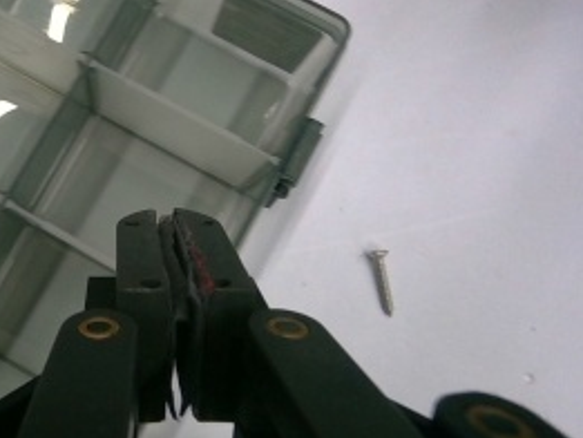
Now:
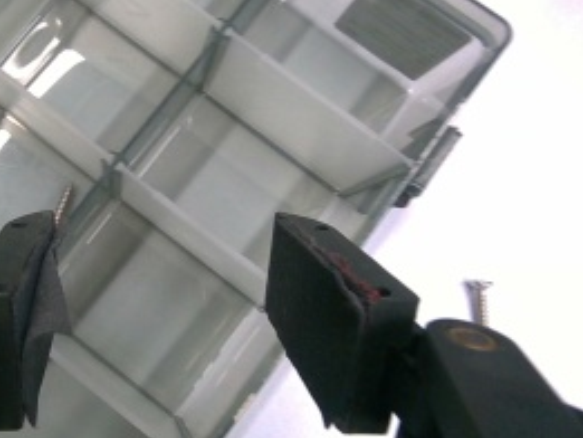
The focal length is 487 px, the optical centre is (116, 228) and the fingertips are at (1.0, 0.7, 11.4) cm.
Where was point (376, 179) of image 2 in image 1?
[258, 175]
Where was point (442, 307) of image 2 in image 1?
[348, 282]
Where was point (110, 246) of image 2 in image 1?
[30, 272]
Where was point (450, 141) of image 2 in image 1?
[314, 132]
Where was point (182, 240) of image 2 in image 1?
[93, 257]
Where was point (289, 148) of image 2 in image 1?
[183, 154]
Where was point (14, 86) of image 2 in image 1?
out of view
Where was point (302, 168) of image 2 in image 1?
[199, 170]
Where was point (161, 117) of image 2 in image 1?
[47, 149]
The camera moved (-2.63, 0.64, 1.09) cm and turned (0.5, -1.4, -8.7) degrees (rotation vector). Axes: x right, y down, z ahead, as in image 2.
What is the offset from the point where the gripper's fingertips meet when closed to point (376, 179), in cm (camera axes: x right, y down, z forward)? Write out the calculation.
In image 1: (258, 175)
Lens distortion: small
Without the rotation = (258, 175) rotated by (-0.5, 1.4, 8.7) degrees = (277, 202)
Shift in x = 277 - 376 = -99 px
Pixels from centre = 277 - 116 = 161 px
Depth = (focal length · move right - pixels from centre · move ahead) / shift = (487 · (-2.63) - 161 · 1.09) / (-99) = (-1280.81 - 175.49) / (-99) = -1456.3 / (-99) = 14.7 cm
Right of the camera = (x - centre x) · depth / focal length = (376 - 116) · 14.7 / 487 = 7.8 cm
Down from the camera = (y - centre y) · depth / focal length = (179 - 228) · 14.7 / 487 = -1.5 cm
From the fingertips = (right, down, depth) - fingertips = (7.8, -1.5, 14.7) - (1.0, 0.7, 11.4) = (6.8, -2.2, 3.3) cm
Would the fingertips close on that exact spot? no
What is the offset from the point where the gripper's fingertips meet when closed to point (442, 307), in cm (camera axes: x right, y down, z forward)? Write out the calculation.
In image 1: (348, 282)
Lens distortion: small
Without the rotation = (348, 282) rotated by (-0.5, 1.4, 8.7) degrees = (352, 323)
Shift in x = 352 - 442 = -90 px
Pixels from centre = 352 - 116 = 236 px
Depth = (focal length · move right - pixels from centre · move ahead) / shift = (487 · (-2.63) - 236 · 1.09) / (-90) = (-1280.81 - 257.24) / (-90) = -1538.05 / (-90) = 17.1 cm
Right of the camera ≈ 11.6 cm
Down from the camera ≈ 2.8 cm
From the fingertips = (right, down, depth) - fingertips = (11.6, 2.8, 17.1) - (1.0, 0.7, 11.4) = (10.6, 2.1, 5.7) cm
Would the fingertips close on that exact spot? no
